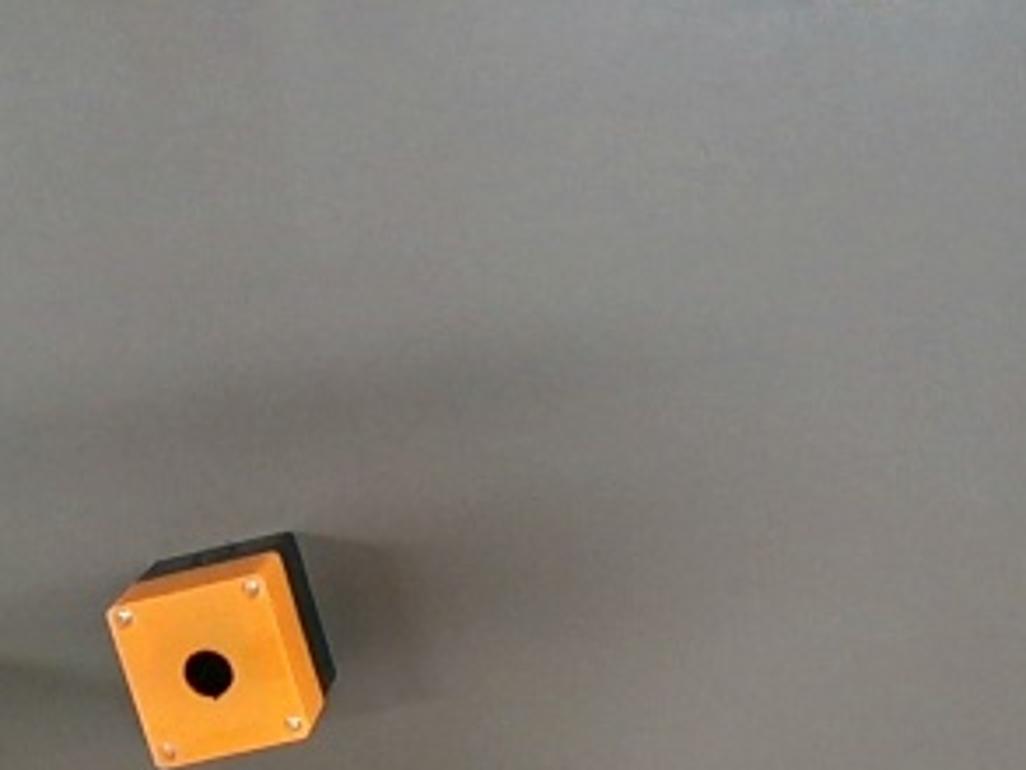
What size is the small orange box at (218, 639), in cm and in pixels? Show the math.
Physical size ≈ 8.9 cm
Edges: (195, 556), (251, 751)
Size in pixels = √((251 - 195)² + (751 - 556)²) = 203 px
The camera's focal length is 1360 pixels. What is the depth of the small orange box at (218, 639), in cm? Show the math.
Depth = focal length × physical size / size in pixels = 1360 × 8.9 / 203 = 59.6 cm
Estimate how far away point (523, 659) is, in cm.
64.4
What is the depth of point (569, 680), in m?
0.65
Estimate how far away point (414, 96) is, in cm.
59.8
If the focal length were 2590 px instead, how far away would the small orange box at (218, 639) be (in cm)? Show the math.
Depth = focal length × physical size / size in pixels = 2590 × 8.9 / 203 = 113.6 cm
